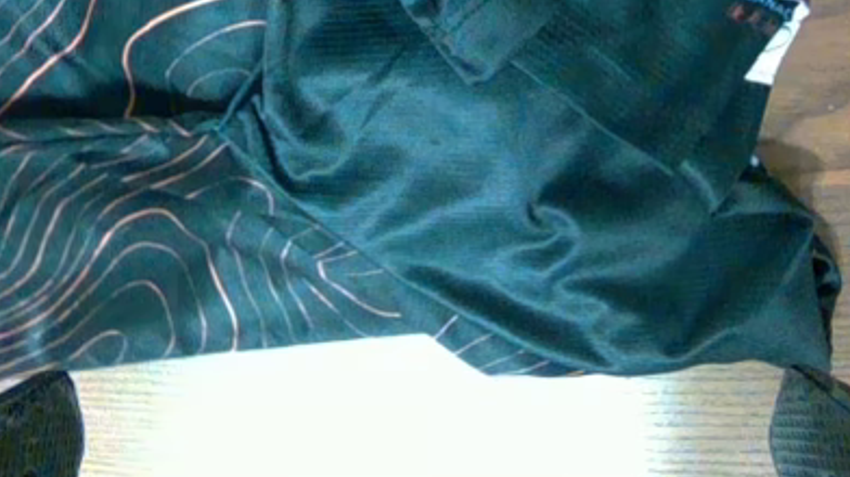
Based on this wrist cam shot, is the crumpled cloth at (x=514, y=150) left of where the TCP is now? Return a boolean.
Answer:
False
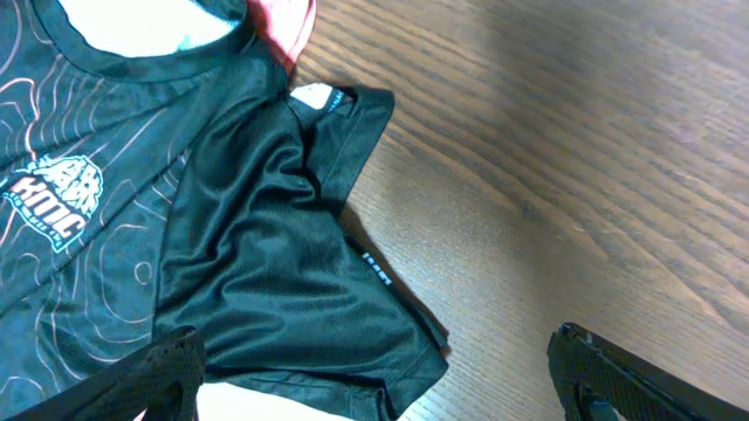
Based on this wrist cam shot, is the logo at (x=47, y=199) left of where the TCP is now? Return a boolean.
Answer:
True
